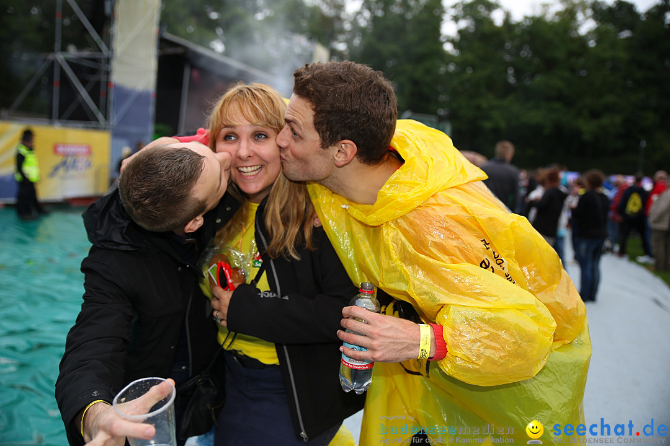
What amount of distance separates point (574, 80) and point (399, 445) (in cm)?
3235

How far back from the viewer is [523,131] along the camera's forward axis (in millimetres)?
29156

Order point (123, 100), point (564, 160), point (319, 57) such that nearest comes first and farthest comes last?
point (123, 100) < point (319, 57) < point (564, 160)

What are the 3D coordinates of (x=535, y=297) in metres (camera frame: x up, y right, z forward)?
(-0.27, 0.73, 1.47)

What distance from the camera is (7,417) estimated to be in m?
3.07

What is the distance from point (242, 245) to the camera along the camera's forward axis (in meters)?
1.95

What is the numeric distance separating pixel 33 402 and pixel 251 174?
2906 mm

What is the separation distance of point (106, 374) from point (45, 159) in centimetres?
1075

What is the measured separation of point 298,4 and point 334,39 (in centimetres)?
485

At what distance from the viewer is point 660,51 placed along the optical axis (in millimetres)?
26953

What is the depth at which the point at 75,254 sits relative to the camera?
6.68m

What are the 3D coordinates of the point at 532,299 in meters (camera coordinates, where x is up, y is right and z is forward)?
(-0.26, 0.66, 1.36)

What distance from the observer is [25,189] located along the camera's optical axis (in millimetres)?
8469

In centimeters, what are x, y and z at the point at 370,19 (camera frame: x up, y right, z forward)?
(1808, 311, 3612)

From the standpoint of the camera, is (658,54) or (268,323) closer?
(268,323)

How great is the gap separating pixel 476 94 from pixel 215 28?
20397mm

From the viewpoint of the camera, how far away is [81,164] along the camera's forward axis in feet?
34.8

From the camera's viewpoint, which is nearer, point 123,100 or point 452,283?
point 452,283

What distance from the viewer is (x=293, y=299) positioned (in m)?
1.68

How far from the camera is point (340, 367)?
1726 millimetres

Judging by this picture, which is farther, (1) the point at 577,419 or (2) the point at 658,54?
(2) the point at 658,54

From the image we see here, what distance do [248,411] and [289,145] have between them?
3.95ft

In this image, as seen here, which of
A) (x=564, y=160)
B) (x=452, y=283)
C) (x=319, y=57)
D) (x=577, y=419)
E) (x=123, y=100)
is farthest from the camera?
(x=564, y=160)
